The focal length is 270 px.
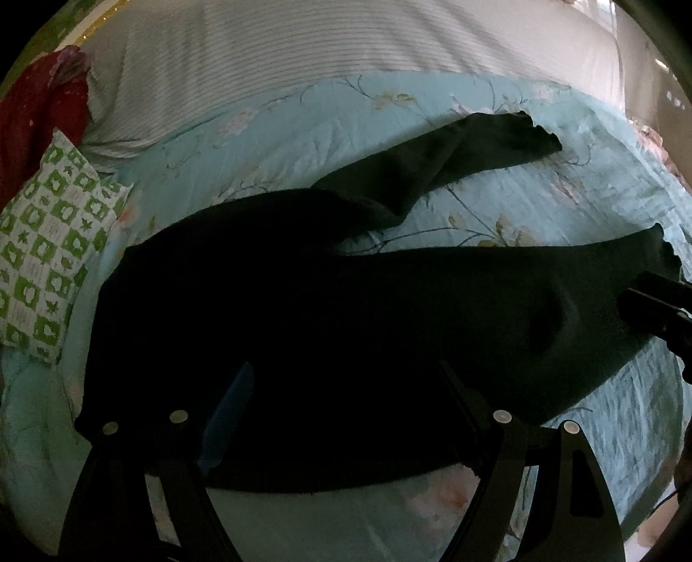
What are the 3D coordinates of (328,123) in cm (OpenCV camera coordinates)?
(-2.1, -23.8, 33.3)

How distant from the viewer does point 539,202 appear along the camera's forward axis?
0.210 m

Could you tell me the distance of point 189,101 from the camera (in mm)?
357

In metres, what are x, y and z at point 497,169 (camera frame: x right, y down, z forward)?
(0.175, -0.134, 0.242)

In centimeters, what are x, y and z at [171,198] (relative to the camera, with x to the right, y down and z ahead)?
(-26.0, -13.6, 32.8)

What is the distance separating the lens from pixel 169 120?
0.370 meters

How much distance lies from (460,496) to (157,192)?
1.745ft

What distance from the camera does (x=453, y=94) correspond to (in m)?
0.339

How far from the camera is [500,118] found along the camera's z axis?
285 mm

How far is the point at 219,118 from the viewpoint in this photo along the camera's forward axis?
1.285 feet

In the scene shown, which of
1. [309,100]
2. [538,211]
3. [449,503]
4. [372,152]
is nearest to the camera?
[449,503]

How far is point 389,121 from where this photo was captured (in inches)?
12.57

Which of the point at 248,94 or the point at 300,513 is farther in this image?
the point at 248,94

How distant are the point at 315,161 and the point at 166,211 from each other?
9.05 inches

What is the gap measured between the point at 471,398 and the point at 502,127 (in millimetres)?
376

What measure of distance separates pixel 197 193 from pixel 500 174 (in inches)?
15.37

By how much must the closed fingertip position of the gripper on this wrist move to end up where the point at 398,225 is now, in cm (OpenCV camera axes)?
(4.9, -8.9, 9.2)

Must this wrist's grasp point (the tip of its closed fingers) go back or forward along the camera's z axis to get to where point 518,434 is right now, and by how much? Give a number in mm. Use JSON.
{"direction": "back", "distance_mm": 69}

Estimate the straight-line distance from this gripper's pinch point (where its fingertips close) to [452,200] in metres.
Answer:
0.196

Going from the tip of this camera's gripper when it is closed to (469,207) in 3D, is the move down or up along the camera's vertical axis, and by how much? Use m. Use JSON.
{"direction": "up", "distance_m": 0.113}

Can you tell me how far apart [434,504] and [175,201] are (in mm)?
451

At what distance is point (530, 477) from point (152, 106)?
738mm

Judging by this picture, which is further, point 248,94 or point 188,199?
point 248,94

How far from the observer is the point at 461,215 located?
22.8 centimetres

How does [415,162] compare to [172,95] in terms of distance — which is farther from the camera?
[172,95]

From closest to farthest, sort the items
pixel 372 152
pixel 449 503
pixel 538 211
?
pixel 449 503 < pixel 538 211 < pixel 372 152

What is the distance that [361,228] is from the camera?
0.694 feet
